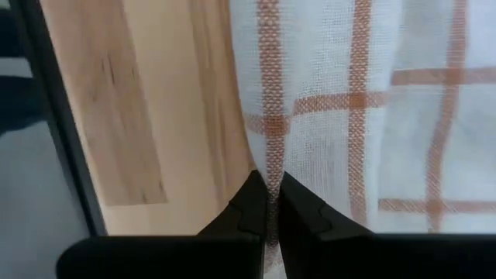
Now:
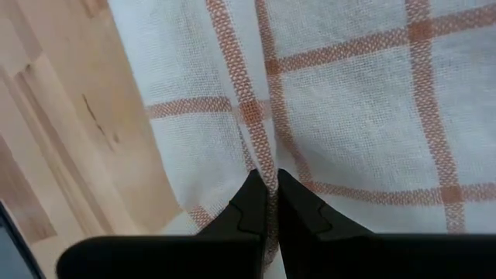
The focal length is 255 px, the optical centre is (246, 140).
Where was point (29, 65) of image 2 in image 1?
out of view
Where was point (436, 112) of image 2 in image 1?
out of view
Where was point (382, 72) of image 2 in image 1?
out of view
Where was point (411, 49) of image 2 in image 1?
out of view
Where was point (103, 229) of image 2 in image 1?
hidden
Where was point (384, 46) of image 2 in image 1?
out of view
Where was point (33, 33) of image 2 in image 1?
out of view
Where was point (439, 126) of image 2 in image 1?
out of view
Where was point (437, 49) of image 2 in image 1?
out of view
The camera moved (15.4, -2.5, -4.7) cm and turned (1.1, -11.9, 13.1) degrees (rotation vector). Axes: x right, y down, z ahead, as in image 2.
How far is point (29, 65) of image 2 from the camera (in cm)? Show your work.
In image 1: out of view, so can't triangulate
Depth: about 16.6 cm
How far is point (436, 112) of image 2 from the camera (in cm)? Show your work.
In image 1: out of view, so can't triangulate
Depth: about 10.0 cm
